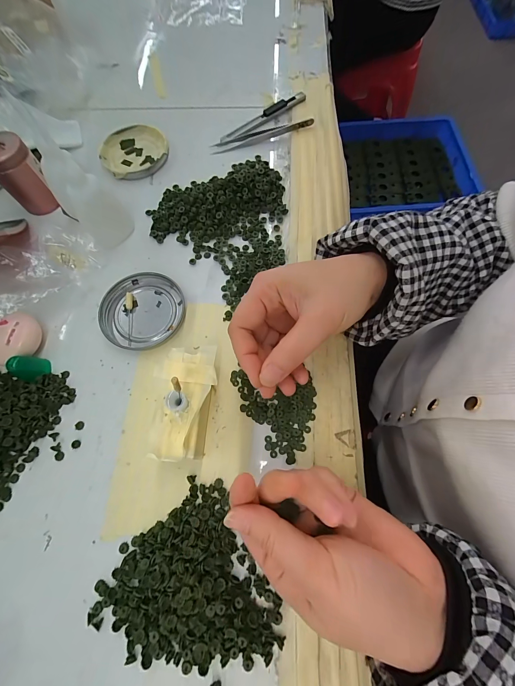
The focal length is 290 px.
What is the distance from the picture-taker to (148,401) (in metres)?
0.252

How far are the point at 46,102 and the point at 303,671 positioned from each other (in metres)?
0.617

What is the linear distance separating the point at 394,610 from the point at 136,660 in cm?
17.8

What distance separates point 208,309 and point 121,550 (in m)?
0.206

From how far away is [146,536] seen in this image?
0.706 feet

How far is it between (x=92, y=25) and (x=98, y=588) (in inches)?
45.19

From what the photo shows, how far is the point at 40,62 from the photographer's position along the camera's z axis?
36.9 cm

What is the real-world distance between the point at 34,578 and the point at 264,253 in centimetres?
32.6

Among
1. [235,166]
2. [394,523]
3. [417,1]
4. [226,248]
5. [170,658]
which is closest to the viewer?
[394,523]

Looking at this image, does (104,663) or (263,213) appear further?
(263,213)

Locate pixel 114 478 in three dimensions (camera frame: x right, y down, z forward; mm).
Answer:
(-116, 110, 234)

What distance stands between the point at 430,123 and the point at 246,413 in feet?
3.917

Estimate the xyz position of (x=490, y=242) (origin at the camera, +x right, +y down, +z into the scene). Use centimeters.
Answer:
(20.4, -8.8, 25.2)

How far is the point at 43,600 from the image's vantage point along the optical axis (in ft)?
0.680

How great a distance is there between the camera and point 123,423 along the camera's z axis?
24.7cm

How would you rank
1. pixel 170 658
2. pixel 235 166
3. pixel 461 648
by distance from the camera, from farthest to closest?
pixel 235 166 > pixel 170 658 > pixel 461 648

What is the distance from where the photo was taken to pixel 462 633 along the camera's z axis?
0.434 ft

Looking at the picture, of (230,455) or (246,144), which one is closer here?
(230,455)

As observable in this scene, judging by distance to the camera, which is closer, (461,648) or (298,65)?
(461,648)

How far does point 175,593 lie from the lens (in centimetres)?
19.3

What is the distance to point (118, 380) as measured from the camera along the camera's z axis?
0.853 feet

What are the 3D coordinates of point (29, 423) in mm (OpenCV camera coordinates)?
(-191, 68, 241)

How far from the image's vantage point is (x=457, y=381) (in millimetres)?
212
